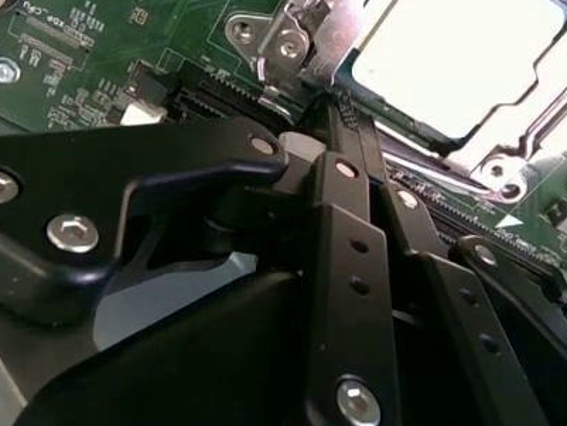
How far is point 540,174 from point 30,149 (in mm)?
144

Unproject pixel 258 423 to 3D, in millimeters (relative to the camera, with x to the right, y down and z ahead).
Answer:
(-3, 24, 67)

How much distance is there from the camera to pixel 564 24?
0.135m

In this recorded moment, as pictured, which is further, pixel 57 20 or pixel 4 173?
pixel 57 20

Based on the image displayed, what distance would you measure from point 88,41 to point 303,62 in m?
0.060

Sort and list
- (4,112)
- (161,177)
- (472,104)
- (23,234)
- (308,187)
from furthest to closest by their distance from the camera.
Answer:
1. (4,112)
2. (472,104)
3. (308,187)
4. (161,177)
5. (23,234)

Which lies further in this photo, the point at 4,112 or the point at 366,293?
the point at 4,112

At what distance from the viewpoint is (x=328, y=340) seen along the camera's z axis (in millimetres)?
73

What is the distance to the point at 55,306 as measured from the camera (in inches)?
2.84

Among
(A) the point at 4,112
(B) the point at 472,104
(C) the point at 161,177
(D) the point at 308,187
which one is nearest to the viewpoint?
(C) the point at 161,177

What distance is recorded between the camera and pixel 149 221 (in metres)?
0.098

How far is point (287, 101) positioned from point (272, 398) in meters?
0.103

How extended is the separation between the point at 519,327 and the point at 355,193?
4.0 centimetres

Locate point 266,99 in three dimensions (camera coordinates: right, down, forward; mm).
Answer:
(-5, -33, 160)

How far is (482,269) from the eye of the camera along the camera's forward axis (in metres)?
0.115

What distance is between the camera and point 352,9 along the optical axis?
13.6 cm

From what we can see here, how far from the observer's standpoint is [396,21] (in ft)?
0.444

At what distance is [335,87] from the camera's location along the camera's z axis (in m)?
0.150

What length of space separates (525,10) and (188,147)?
0.090 meters

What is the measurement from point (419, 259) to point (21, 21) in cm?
12.4

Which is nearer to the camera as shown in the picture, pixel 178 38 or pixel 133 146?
pixel 133 146

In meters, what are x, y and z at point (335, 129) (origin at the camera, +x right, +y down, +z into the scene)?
(0.013, -0.021, 0.138)

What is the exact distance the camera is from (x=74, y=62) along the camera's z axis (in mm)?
158
